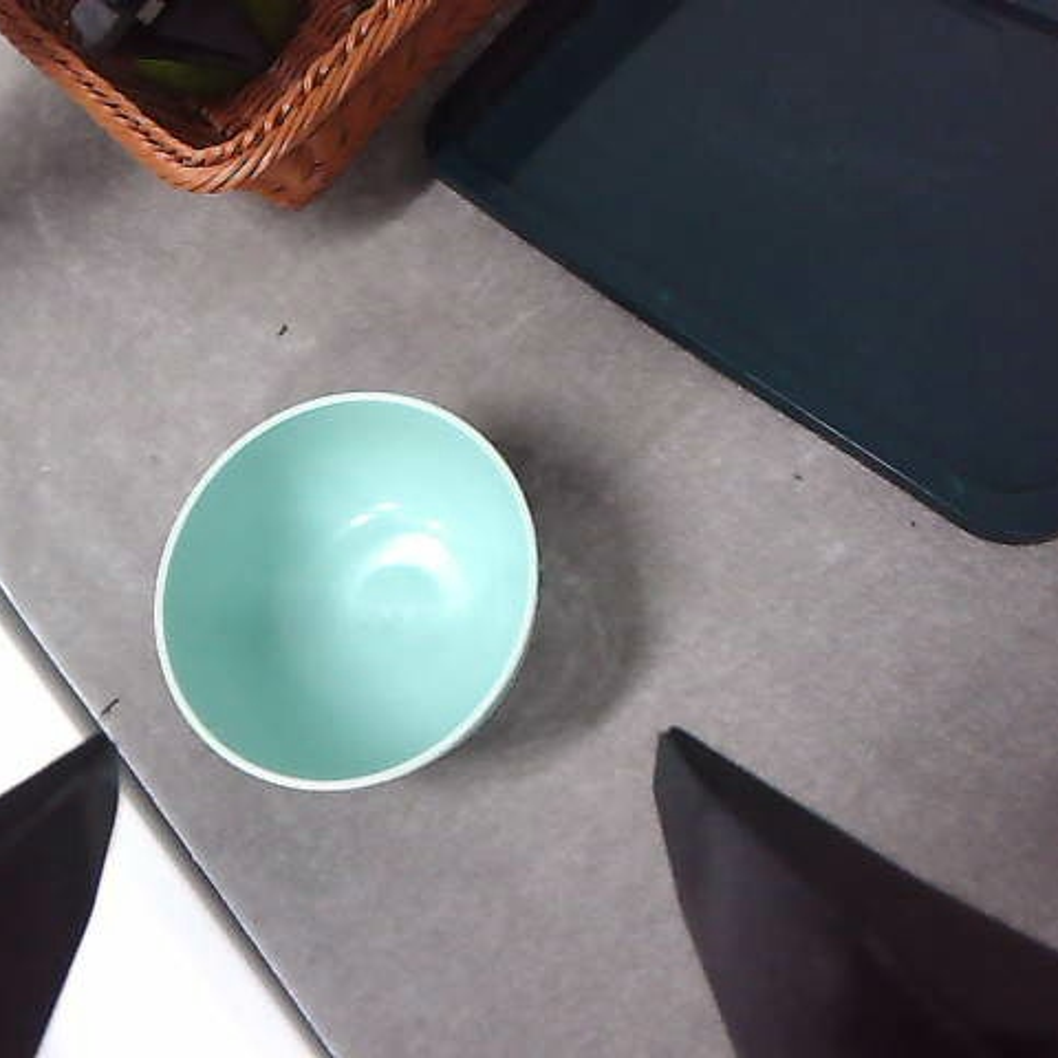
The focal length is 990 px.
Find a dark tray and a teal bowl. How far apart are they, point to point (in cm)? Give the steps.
Dark tray: at (821, 188), depth ≈ 33.9 cm
Teal bowl: at (351, 571), depth ≈ 35.3 cm
Difference in the image plane ≈ 20.6 cm
Depth difference = 35.3 − 33.9 = 1.4 cm
Straight-line distance = √(difference in the image plane² + depth difference²) = √(20.6² + 1.4²) = 20.6 cm
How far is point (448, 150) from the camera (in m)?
0.394
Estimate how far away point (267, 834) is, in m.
0.337
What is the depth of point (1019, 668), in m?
0.278
